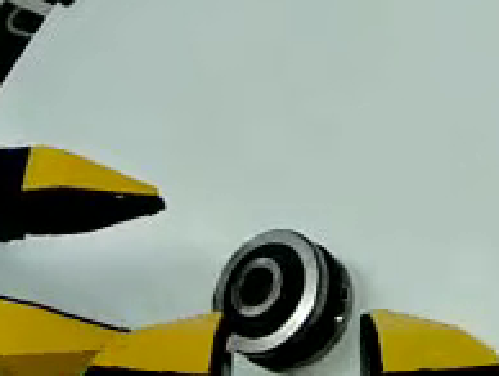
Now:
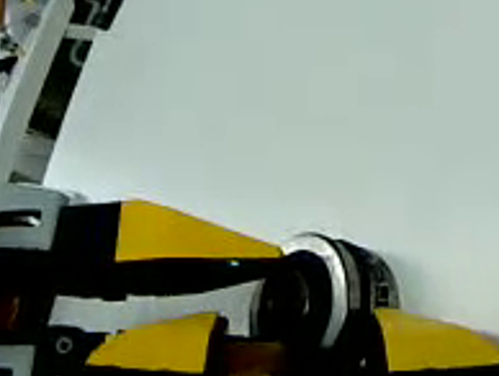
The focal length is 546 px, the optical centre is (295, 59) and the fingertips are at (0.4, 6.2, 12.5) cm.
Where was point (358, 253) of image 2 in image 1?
[327, 256]
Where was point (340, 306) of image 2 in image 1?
[308, 300]
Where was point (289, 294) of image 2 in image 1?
[258, 284]
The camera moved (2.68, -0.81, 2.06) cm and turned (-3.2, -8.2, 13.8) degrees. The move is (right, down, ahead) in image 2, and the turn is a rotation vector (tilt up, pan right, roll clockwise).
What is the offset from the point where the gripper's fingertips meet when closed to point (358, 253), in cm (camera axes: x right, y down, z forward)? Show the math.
In image 1: (327, 256)
Lens distortion: significant, but it mostly cancels in the depth
Without the rotation = (327, 256) rotated by (3.2, 8.2, -13.8) degrees = (448, 204)
Parallax in x = 448 - 358 = 90 px
Pixels from centre = 448 - 295 = 153 px
Depth = (focal length * move right - pixels from centre * move ahead) / parallax = (546 * 2.68 - 153 * 2.06) / 90 = (1463.28 - 315.18) / 90 = 1148.1 / 90 = 12.8 cm
Right of the camera ≈ 1.5 cm
Down from the camera ≈ 4.7 cm
From the fingertips = (right, down, depth) - fingertips = (1.5, 4.7, 12.8) - (0.4, 6.2, 12.5) = (1.1, -1.5, 0.3) cm
Would closing now pinch that exact spot? maybe
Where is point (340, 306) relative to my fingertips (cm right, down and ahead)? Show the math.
In image 1: (308, 300)
Lens distortion: significant, but it mostly cancels in the depth
Without the rotation = (308, 300) rotated by (3.2, 8.2, -13.8) degrees = (439, 250)
Parallax in x = 439 - 340 = 99 px
Pixels from centre = 439 - 295 = 144 px
Depth = (focal length * move right - pixels from centre * move ahead) / parallax = (546 * 2.68 - 144 * 2.06) / 99 = (1463.28 - 296.64) / 99 = 1166.64 / 99 = 11.8 cm
Right of the camera ≈ 1.0 cm
Down from the camera ≈ 5.7 cm
From the fingertips = (right, down, depth) - fingertips = (1.0, 5.7, 11.8) - (0.4, 6.2, 12.5) = (0.6, -0.5, -0.7) cm
Would closing now pinch that exact spot? yes
